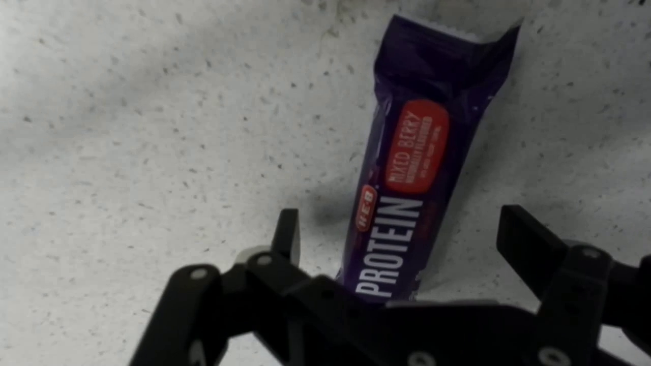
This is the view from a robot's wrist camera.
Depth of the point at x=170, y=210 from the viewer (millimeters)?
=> around 164 mm
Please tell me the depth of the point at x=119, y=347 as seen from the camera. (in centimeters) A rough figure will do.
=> around 21 cm
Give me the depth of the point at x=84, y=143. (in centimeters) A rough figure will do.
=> around 15 cm
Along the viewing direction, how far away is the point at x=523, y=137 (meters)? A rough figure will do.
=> around 0.15 m
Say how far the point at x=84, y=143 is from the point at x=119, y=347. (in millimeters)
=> around 132 mm
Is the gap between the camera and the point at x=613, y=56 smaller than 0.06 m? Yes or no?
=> no
